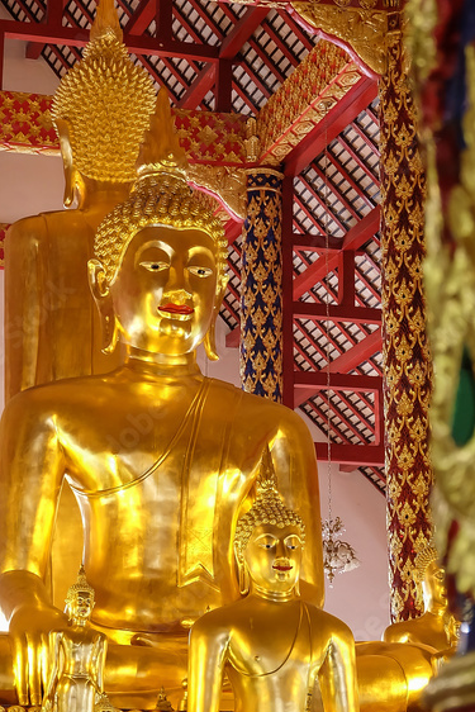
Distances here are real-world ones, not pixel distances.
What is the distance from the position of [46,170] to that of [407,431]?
7.18 meters

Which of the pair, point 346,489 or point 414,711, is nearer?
point 414,711

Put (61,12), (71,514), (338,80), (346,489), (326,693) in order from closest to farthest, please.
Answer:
1. (326,693)
2. (71,514)
3. (338,80)
4. (61,12)
5. (346,489)

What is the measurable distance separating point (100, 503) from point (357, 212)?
23.9ft

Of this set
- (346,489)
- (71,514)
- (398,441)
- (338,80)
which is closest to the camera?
(71,514)

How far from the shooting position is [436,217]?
1.85 ft

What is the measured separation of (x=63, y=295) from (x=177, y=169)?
3.27 ft

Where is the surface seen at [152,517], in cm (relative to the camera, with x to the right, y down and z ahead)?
(-31, 58, 559)

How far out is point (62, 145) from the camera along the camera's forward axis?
22.4 feet

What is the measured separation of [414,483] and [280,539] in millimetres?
2353

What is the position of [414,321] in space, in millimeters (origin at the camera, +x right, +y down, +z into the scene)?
(828, -162, 7228)

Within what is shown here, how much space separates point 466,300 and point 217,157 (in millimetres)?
9759

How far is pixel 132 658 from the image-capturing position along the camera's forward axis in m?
4.99

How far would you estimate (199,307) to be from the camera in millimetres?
5662

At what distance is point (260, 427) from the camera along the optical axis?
573 centimetres

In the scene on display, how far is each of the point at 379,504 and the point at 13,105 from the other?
768 cm

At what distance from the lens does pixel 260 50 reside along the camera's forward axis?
11.4m

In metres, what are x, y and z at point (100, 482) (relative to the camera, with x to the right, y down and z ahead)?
(-0.49, 0.46, 5.60)

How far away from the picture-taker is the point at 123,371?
5770mm

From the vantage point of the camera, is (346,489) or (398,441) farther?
(346,489)

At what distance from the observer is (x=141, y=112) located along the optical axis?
668 centimetres

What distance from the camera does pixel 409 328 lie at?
723cm
